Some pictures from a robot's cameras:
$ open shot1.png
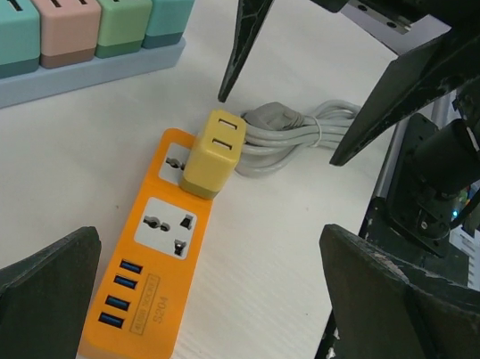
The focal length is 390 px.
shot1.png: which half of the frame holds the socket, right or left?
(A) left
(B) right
(A)
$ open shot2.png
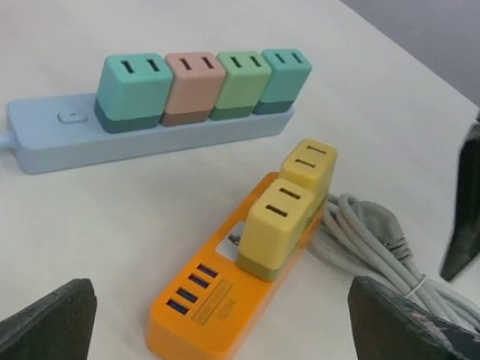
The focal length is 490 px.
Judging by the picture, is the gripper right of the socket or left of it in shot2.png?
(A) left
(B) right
(B)
